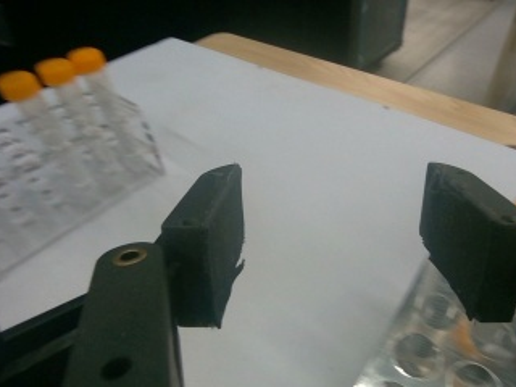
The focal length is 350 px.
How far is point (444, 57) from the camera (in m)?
2.15
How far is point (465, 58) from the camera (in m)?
2.13
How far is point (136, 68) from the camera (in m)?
0.51
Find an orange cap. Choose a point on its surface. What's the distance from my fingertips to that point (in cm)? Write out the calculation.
Where the fingertips would meet: at (335, 213), depth ≈ 11.2 cm
Orange cap: at (16, 84), depth ≈ 22.3 cm
Forward = object depth − fingertip depth = 22.3 − 11.2 = 11.1 cm
Right of the fingertips ≈ -19.5 cm
Down from the fingertips ≈ -7.6 cm
Total distance = √(forward² + right² + down²) = √(11.1² + (-19.5)² + (-7.6)²) = 23.7 cm
